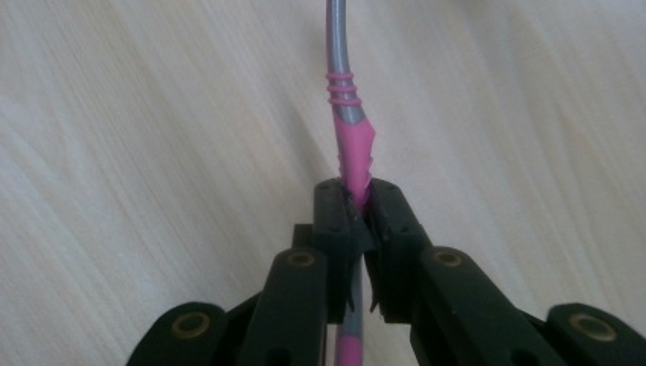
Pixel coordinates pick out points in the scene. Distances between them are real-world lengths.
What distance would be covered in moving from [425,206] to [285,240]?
0.063 metres

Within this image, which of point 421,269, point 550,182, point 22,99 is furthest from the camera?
point 550,182

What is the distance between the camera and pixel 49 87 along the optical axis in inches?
5.09

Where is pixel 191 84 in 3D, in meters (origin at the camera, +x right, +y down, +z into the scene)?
(-0.054, -0.040, 0.135)

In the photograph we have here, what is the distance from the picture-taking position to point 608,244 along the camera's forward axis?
6.04 inches

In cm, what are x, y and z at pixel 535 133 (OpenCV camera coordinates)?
(9.7, -2.2, 15.0)

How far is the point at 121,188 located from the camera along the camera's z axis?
0.133 m

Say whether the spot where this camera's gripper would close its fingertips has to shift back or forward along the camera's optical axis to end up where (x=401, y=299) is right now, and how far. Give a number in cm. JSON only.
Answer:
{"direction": "back", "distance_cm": 3.5}

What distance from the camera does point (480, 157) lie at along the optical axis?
148mm

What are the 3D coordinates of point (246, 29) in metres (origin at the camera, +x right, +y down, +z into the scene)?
(-0.031, -0.063, 0.136)

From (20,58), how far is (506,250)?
0.217 metres

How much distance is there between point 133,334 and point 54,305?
0.108ft

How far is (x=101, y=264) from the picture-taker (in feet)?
0.438

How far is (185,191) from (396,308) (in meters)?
0.098

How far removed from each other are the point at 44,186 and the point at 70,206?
1.2 centimetres

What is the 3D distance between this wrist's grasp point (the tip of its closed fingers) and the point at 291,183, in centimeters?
3.6

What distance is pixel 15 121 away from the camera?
5.06 inches

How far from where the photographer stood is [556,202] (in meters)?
0.151

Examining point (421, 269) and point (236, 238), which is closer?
point (421, 269)

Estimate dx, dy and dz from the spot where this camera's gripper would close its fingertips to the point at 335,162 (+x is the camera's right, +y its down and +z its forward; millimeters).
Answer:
(-3, -15, 30)

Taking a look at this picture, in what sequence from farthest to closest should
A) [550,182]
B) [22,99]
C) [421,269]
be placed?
[550,182]
[22,99]
[421,269]

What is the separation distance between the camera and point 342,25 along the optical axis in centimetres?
9.1

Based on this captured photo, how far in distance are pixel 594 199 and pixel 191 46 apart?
7.55 inches

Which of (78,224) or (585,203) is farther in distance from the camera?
(585,203)

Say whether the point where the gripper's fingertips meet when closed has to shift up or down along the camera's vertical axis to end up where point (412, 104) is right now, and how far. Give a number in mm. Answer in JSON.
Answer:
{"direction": "up", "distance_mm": 41}

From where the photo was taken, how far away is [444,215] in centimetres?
14.8
